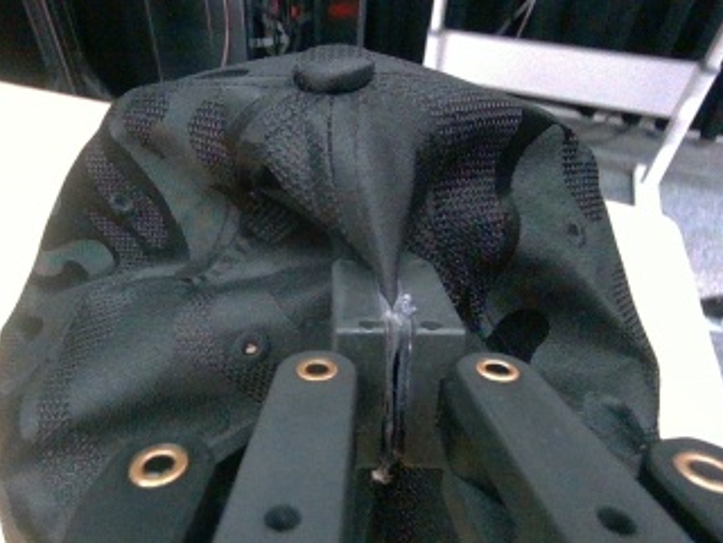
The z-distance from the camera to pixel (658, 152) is 1543 millimetres.
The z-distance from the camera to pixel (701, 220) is 1532 millimetres.
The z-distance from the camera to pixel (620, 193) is 1598 millimetres.
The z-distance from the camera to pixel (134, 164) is 132 millimetres.
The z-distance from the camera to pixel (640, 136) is 1893 millimetres.
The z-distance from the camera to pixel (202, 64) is 1538 millimetres.
